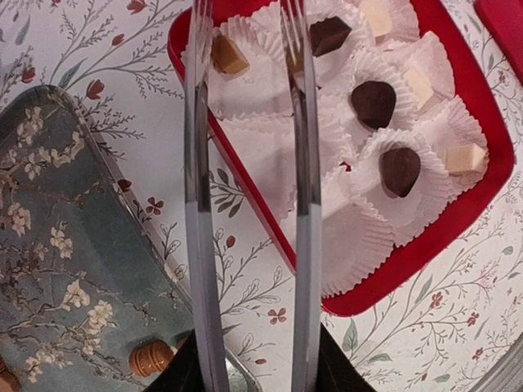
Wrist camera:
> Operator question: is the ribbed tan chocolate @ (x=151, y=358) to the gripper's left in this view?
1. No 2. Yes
2
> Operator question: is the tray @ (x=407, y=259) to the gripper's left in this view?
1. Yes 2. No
2
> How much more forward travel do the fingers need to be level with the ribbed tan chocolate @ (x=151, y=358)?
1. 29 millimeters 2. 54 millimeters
1
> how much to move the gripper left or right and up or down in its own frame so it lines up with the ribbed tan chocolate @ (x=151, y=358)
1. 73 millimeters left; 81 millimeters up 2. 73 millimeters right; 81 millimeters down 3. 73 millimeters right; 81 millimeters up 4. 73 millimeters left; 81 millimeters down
4
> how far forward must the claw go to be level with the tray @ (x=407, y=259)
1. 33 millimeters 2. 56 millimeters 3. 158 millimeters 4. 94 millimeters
2
